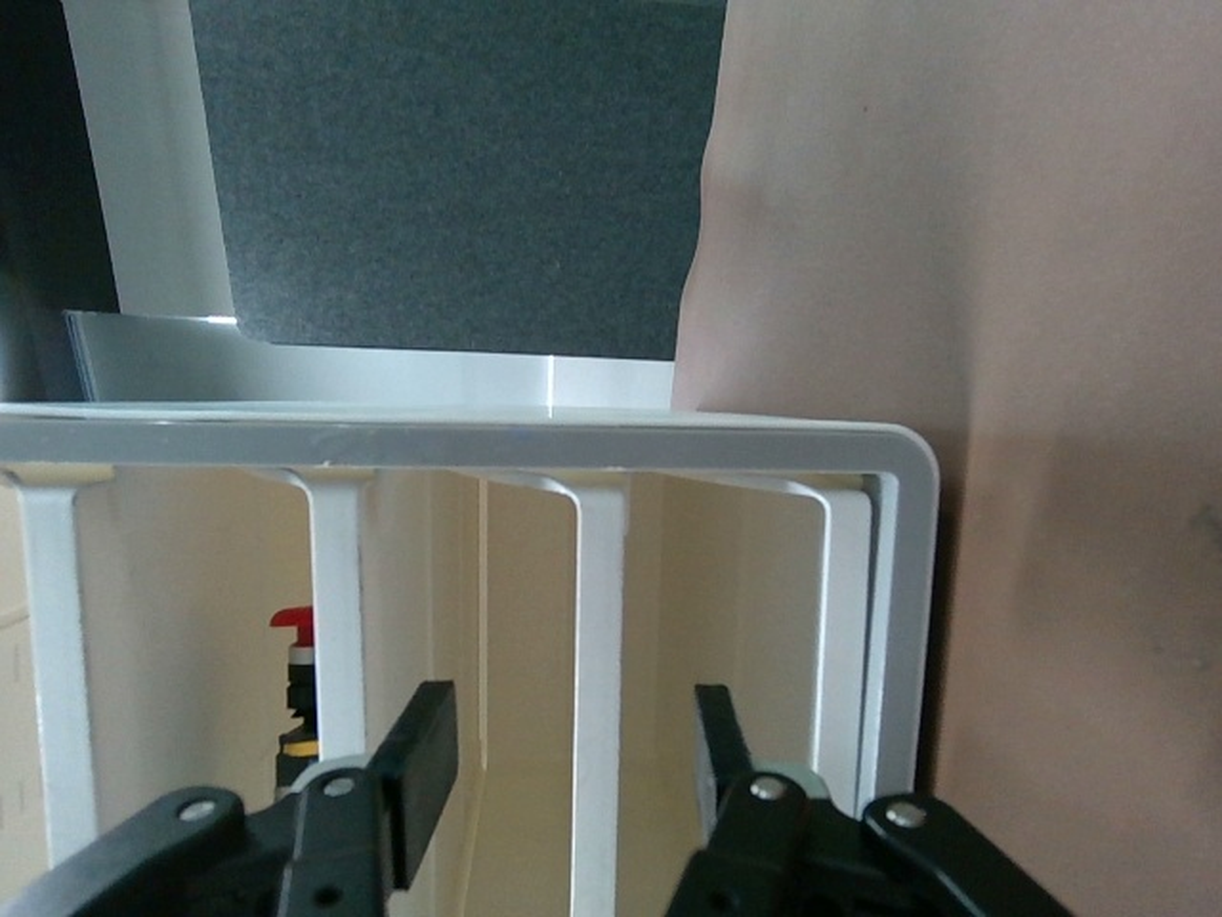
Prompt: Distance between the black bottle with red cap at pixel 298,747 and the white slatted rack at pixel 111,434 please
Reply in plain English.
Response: The estimated distance from the white slatted rack at pixel 111,434 to the black bottle with red cap at pixel 298,747 is 0.10 meters.

